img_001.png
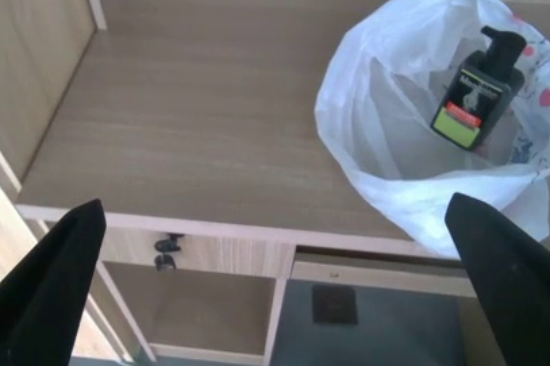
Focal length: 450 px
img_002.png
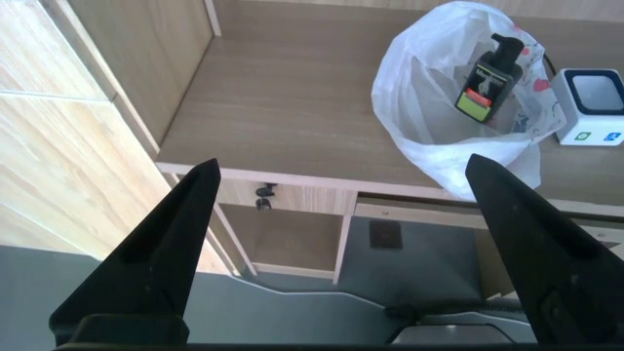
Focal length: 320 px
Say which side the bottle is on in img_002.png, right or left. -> right
